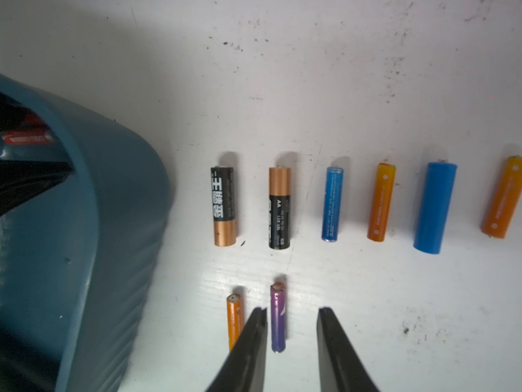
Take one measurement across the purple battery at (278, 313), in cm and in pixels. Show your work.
Real size ~ 4.7 cm
Edges: (278, 281), (279, 352)
Apparent size = sqrt((279 - 278)**2 + (352 - 281)**2) = 71 px
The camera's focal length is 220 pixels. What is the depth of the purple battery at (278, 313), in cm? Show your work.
Depth = focal length * real size / apparent size = 220 * 4.7 / 71 = 14.6 cm
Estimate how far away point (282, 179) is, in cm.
13.3
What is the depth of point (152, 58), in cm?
14.5
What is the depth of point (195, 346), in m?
0.171
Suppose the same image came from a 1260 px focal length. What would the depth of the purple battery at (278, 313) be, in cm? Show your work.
Depth = focal length * real size / apparent size = 1260 * 4.7 / 71 = 83.4 cm
